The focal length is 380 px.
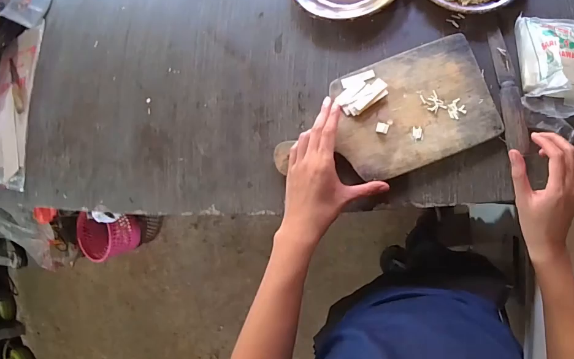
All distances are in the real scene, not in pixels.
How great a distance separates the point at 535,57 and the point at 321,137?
12.49 inches

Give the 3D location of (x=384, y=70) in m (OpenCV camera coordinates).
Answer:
(0.136, -0.156, 0.508)

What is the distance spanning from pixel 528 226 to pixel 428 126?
7.66 inches

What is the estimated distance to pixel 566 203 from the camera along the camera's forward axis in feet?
1.154

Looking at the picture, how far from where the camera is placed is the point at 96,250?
5.593 ft

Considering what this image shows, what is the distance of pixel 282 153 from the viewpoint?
1.808 ft

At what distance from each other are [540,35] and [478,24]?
103mm

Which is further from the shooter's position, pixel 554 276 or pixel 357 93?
pixel 357 93

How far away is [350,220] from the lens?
148.1 centimetres

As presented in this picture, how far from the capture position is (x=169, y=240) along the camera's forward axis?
179.3cm

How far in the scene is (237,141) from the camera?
594 mm

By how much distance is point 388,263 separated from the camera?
1411 millimetres

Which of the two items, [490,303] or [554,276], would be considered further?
[490,303]

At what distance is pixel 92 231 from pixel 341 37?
65.67 inches

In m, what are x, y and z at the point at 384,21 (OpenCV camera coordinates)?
(0.141, -0.241, 0.525)

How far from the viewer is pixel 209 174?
2.003ft

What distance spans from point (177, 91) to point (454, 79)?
18.29 inches

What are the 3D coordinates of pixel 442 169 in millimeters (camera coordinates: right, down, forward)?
(214, -12, 490)

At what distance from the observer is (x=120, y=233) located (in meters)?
1.759

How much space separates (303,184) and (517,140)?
11.53 inches
